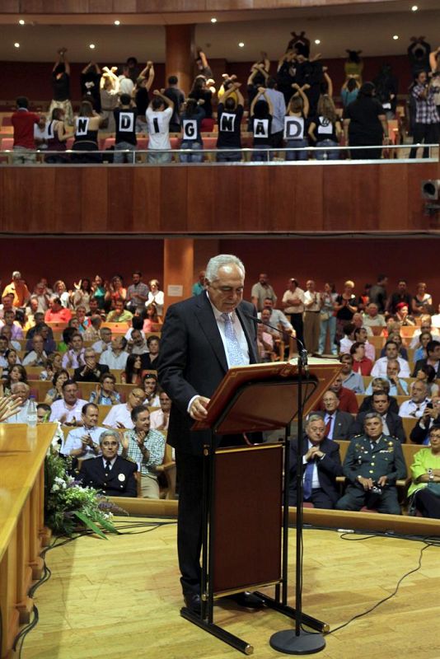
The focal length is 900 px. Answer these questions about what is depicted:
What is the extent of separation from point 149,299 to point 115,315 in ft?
3.67

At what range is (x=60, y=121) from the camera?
1019cm

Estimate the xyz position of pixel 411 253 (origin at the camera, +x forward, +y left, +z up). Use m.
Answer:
(14.52, -3.09, 1.23)

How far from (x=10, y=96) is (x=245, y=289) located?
226 inches

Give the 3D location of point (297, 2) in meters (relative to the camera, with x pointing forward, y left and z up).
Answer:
(11.38, -0.98, 4.12)

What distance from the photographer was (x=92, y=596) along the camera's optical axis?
3.46 m

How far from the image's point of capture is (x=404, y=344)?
30.9ft

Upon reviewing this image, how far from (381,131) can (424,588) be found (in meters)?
6.72

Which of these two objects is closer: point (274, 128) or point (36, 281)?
point (274, 128)

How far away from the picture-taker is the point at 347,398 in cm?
688

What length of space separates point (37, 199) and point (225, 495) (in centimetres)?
776

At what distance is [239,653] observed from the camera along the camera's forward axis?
2961mm

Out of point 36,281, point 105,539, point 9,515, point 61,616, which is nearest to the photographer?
point 9,515

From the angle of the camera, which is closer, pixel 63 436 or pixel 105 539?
pixel 105 539

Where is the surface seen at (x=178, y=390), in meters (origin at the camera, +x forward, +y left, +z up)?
(3.12, 0.14, -0.21)

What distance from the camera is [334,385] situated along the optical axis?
6.80 m

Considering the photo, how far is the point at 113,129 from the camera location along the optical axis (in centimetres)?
1134

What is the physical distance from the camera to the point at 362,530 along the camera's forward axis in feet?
14.5

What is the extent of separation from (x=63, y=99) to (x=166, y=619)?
940 cm

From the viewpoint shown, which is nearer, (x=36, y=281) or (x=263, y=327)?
(x=263, y=327)

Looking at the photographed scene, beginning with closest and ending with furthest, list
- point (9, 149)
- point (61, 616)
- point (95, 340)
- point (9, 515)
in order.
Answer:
point (9, 515) → point (61, 616) → point (95, 340) → point (9, 149)

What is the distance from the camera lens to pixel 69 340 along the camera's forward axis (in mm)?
9242

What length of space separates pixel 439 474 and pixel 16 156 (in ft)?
22.8
